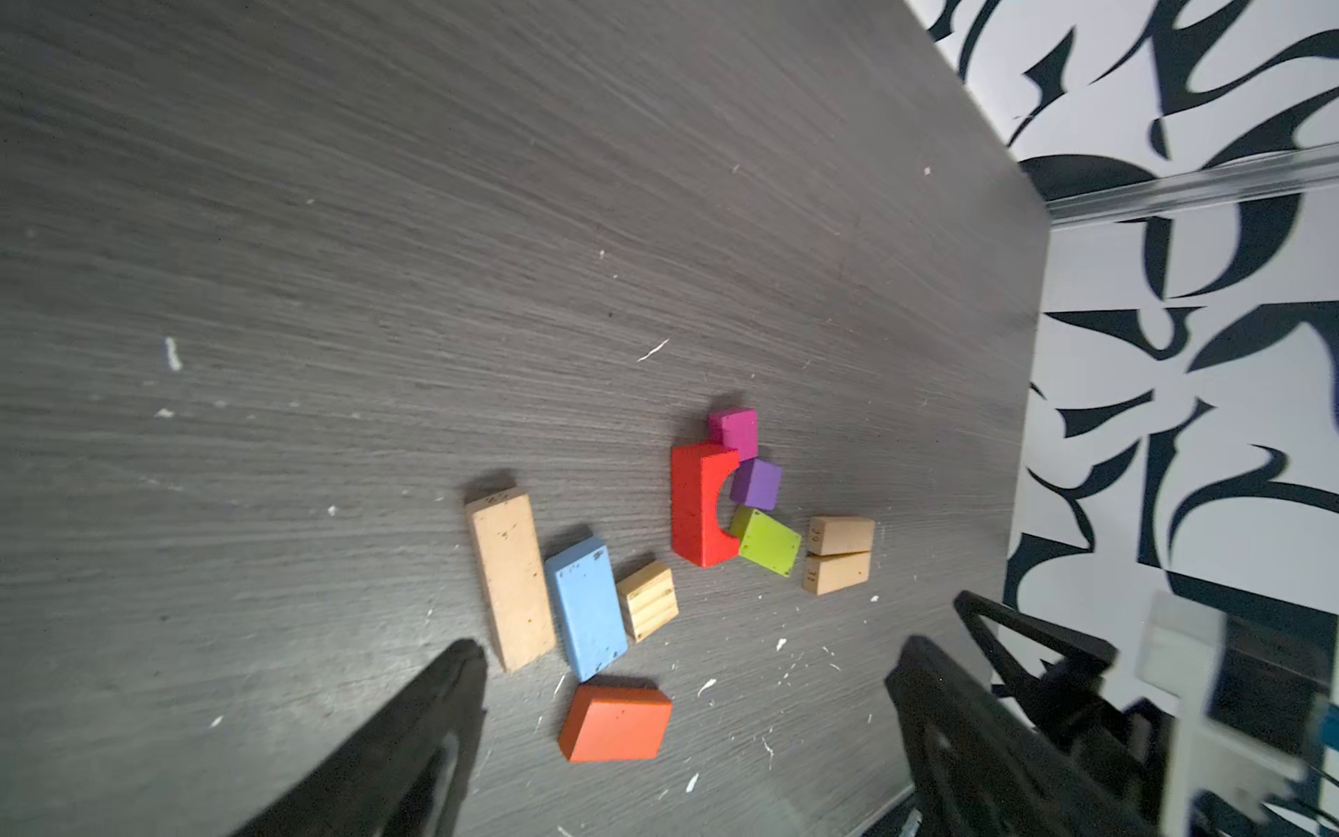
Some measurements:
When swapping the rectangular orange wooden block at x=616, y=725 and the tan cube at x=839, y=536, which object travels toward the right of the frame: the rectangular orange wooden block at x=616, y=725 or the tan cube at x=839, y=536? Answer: the rectangular orange wooden block
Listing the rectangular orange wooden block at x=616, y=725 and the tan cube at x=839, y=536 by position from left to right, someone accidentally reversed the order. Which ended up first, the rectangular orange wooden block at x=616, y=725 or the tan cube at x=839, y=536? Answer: the tan cube
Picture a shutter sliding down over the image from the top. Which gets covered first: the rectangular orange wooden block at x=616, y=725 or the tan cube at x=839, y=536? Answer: the tan cube
